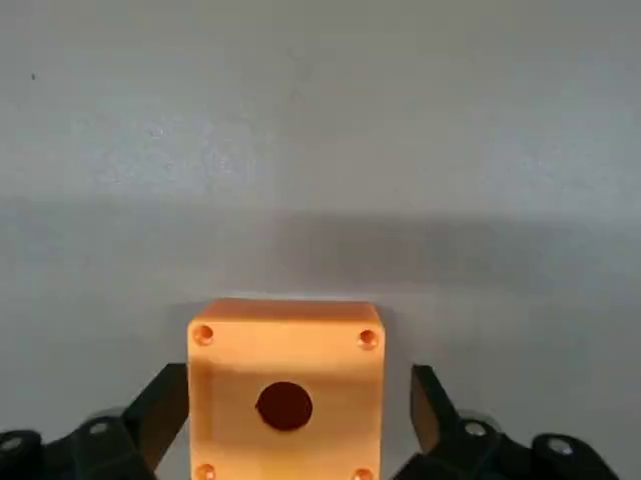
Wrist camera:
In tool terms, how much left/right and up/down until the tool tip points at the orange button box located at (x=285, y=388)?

left by 0.6 cm / down by 0.5 cm

